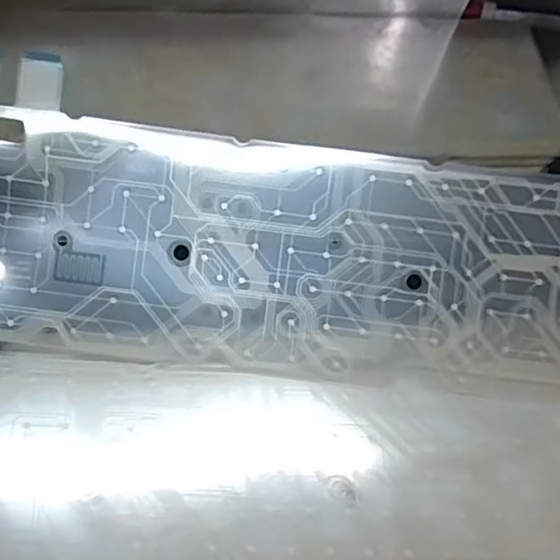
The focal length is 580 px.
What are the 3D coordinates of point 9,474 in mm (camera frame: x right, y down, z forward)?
(-131, 94, 252)

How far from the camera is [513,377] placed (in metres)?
0.32

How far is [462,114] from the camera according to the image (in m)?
0.43

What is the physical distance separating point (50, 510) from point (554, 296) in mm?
283

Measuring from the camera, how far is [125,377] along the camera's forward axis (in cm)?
29.0

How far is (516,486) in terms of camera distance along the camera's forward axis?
0.981 ft

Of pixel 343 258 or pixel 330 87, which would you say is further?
pixel 330 87

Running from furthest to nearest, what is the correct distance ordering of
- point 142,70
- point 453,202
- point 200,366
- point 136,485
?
point 142,70 > point 453,202 > point 200,366 > point 136,485

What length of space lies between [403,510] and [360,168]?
0.584 ft

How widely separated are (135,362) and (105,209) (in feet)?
0.27

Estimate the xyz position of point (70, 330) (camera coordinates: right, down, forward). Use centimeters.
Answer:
(-11.3, 2.9, 29.5)

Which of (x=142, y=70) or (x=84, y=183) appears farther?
(x=142, y=70)

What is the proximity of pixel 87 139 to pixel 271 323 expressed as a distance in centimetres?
13.7

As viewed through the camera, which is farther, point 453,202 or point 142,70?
point 142,70

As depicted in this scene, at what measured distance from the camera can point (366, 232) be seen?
0.33 m

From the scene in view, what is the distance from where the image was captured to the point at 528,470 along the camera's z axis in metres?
0.30

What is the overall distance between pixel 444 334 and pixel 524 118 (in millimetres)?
194

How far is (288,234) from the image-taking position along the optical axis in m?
0.32

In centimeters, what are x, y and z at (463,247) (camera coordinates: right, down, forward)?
(9.4, -1.2, 33.1)

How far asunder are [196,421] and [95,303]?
0.08 meters

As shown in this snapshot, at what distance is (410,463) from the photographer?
0.29 m

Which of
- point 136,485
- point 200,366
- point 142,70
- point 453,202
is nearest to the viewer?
point 136,485

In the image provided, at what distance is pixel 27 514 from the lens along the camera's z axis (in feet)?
0.80
